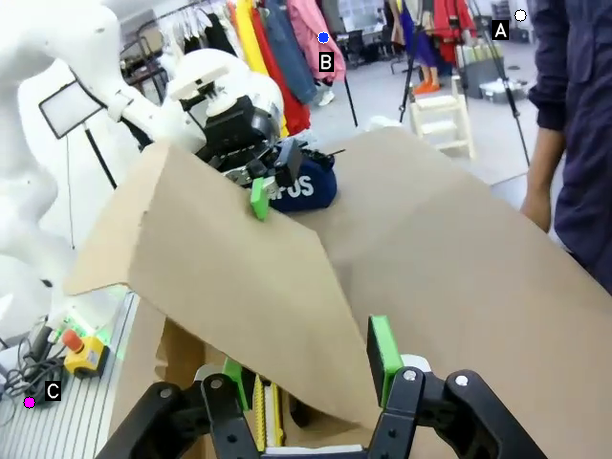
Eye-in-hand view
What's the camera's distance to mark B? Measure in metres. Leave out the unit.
1.62
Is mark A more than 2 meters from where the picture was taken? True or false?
true
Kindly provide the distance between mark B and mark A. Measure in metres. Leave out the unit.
4.81
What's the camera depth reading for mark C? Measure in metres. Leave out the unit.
0.56
